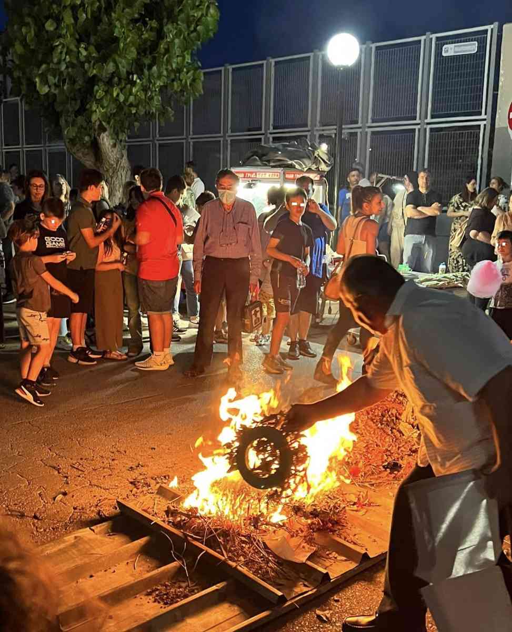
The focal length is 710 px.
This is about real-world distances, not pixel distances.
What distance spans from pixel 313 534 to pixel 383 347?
5.18ft

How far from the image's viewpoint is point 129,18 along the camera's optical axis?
1430 centimetres

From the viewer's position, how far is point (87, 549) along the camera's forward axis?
4.15 meters

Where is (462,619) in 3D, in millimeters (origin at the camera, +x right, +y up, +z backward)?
(818, -1203, -2828)

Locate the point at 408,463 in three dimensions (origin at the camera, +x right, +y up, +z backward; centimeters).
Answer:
(116, -112, -542)

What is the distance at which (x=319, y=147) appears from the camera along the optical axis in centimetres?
1574

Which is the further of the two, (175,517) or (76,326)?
(76,326)

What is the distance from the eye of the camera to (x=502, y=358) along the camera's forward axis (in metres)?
2.82

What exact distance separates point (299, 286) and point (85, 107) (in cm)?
940

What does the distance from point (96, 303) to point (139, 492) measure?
3.99m

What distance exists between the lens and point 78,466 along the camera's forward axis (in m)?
5.59

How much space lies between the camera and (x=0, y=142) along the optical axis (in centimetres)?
2903

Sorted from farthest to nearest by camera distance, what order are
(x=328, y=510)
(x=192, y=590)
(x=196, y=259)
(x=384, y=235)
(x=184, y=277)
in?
1. (x=384, y=235)
2. (x=184, y=277)
3. (x=196, y=259)
4. (x=328, y=510)
5. (x=192, y=590)

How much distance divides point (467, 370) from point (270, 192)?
295 inches

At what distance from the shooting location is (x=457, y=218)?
45.3ft

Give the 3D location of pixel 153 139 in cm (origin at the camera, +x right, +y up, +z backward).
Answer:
(-332, 571, -2305)

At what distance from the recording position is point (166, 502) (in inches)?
188

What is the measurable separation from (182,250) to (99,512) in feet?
20.8

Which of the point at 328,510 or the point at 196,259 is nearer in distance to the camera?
the point at 328,510

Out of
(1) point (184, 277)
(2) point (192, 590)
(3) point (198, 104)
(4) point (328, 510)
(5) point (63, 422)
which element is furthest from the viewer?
(3) point (198, 104)

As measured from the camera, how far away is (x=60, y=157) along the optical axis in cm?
2616

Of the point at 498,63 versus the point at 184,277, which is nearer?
the point at 184,277

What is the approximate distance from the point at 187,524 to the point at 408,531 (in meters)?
1.66
